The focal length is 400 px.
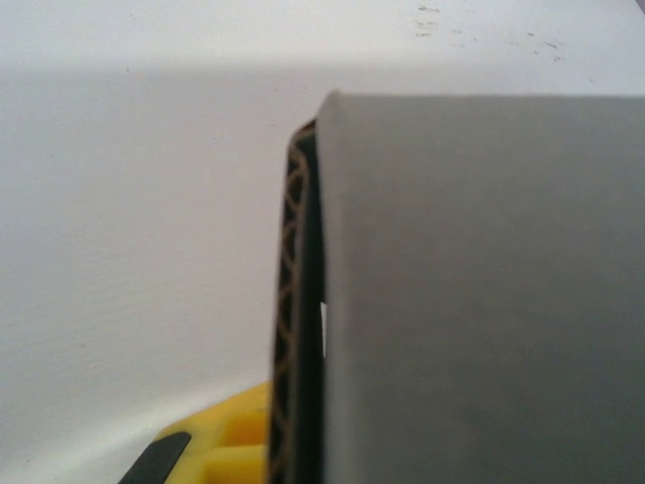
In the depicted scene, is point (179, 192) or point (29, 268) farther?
point (179, 192)

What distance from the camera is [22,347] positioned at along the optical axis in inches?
5.43

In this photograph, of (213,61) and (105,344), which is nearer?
(105,344)

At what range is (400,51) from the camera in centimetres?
27.6

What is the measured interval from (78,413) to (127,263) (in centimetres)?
5.7

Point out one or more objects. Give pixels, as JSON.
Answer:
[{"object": "grey card", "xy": [484, 304]}]

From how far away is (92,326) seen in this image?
0.15 metres

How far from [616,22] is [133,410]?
580 millimetres

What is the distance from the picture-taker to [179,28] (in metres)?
0.21

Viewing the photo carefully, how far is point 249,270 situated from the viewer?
179mm

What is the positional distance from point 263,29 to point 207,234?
0.14 metres

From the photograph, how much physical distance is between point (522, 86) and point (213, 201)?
27.8cm

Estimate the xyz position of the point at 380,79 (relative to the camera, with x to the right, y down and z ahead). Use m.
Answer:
(0.040, -0.107, 0.258)

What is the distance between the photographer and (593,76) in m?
0.38

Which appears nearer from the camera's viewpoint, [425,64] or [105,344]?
[105,344]

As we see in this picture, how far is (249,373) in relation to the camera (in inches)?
6.44

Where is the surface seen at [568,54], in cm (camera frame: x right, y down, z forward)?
(23.6, -17.7, 37.0)

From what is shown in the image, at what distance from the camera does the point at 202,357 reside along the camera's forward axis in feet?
0.52
